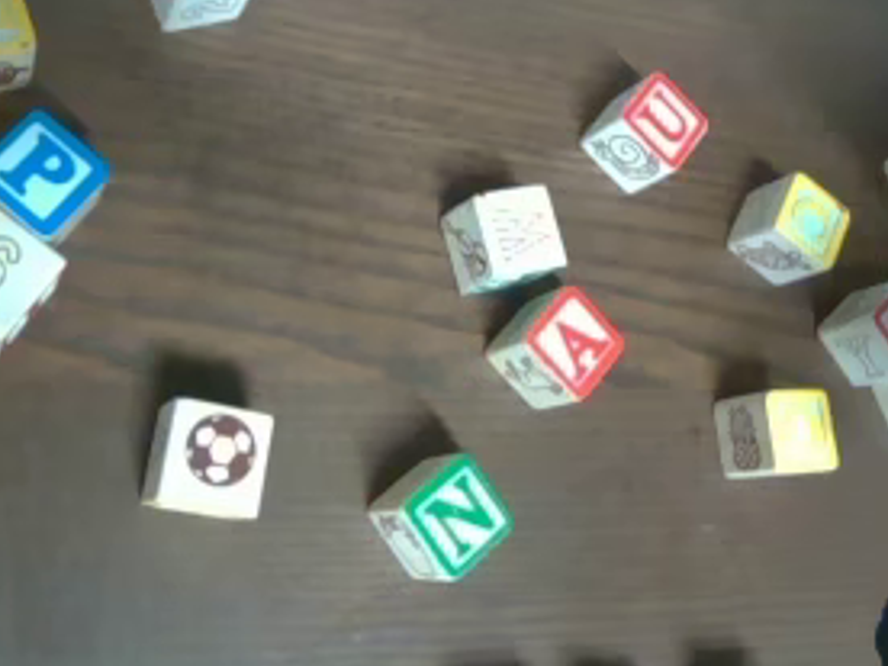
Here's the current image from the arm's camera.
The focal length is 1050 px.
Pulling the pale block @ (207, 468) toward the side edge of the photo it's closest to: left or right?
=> Left
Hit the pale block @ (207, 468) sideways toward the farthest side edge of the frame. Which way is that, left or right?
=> Right
